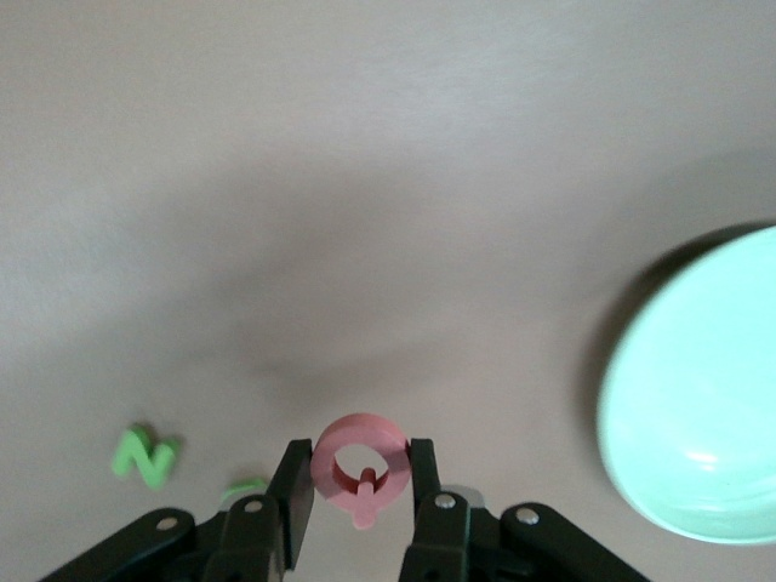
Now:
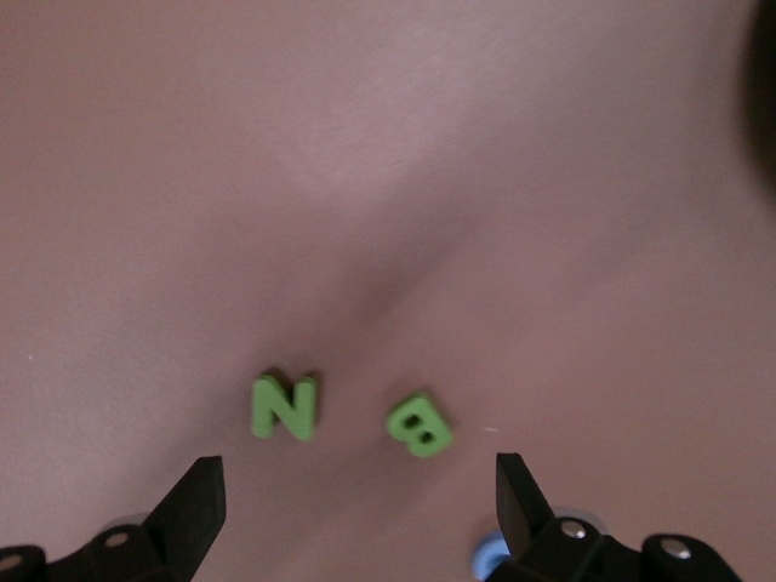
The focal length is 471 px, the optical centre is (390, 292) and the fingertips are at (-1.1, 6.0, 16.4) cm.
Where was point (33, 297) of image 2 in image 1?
out of view
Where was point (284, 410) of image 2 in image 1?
[143, 460]
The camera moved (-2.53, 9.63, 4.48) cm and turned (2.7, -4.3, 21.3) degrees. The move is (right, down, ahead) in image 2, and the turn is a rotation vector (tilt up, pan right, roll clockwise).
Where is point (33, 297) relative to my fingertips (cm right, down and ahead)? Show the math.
Match in image 1: out of view, so can't triangulate
Estimated depth ~ 22.1 cm
Right of the camera ~ -17.0 cm
Down from the camera ~ 0.2 cm
From the fingertips = (right, down, depth) - fingertips = (-17.0, 0.2, 22.1) - (-1.1, 6.0, 16.4) = (-15.9, -5.8, 5.7) cm
Between the fingers? no
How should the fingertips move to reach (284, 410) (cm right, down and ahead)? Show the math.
Match in image 1: (143, 460)
Lens distortion: small
With the camera's turn undone = (143, 460) rotated by (-2.7, 4.3, -21.3) degrees = (261, 551)
Shift in y = 551 - 410 = 141 px
Pixels from centre = 551 - 292 = 259 px
Depth = (focal length * move down - pixels from centre * move ahead) / shift = (471 * 9.63 - 259 * 4.48) / 141 = (4535.73 - 1160.32) / 141 = 3375.41 / 141 = 23.9 cm
Right of the camera = (x - centre x) * depth / focal length = (284 - 390) * 23.9 / 471 = -5.4 cm
Down from the camera = (y - centre y) * depth / focal length = (410 - 292) * 23.9 / 471 = 6.0 cm
From the fingertips = (right, down, depth) - fingertips = (-5.4, 6.0, 23.9) - (-1.1, 6.0, 16.4) = (-4.3, 0.0, 7.5) cm
Between the fingers? no
